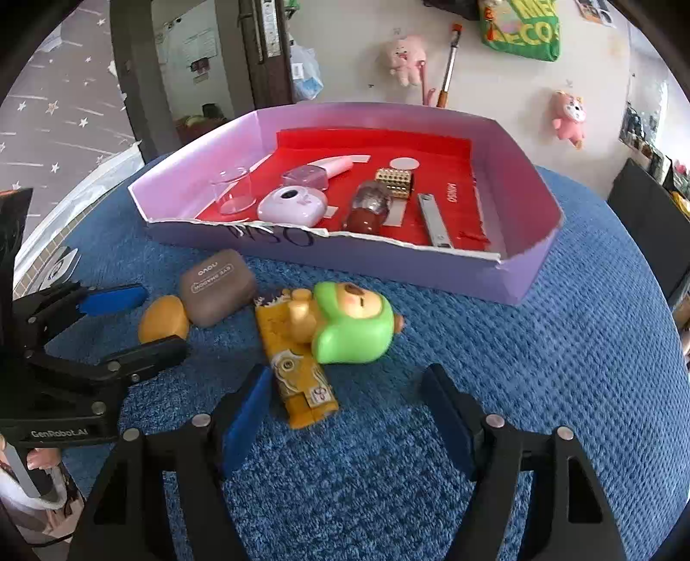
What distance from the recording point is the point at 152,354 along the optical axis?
0.342 feet

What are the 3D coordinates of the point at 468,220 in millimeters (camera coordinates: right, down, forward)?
(96, -62, 186)

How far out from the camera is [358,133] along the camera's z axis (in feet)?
0.89

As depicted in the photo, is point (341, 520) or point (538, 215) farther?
point (538, 215)

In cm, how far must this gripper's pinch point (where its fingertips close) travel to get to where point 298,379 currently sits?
2.8

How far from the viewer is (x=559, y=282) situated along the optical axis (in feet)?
0.48

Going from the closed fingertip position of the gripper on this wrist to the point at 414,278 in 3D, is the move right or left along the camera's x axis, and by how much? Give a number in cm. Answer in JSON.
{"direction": "right", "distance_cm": 3.7}

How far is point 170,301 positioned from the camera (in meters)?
0.14

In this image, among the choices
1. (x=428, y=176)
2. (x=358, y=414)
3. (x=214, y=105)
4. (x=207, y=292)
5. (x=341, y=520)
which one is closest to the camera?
(x=341, y=520)

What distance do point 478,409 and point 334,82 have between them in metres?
1.32

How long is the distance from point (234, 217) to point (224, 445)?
20.0 centimetres

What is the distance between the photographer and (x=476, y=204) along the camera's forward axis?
0.656ft

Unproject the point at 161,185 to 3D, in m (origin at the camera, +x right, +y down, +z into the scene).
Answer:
(-0.176, -0.109, 0.190)

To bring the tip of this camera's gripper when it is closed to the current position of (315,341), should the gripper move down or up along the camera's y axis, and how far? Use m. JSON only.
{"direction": "up", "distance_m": 0.020}

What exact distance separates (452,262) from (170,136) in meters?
2.46

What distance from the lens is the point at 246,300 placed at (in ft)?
0.48

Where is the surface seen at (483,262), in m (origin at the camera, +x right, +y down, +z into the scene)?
(0.065, -0.018, 0.112)

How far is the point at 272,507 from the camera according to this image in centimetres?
8.3

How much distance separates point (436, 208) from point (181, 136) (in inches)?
187.23

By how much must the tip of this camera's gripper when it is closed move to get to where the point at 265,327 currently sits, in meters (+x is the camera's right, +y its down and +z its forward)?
(-0.042, -0.022, 0.001)

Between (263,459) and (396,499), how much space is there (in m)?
0.06

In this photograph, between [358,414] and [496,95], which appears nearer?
[358,414]

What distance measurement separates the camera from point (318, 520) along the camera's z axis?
0.08 meters

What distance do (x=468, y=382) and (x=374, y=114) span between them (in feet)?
0.95

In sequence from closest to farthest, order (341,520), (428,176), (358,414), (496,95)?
(341,520) < (358,414) < (428,176) < (496,95)

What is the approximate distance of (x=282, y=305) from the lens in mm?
138

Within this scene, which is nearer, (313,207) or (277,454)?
(277,454)
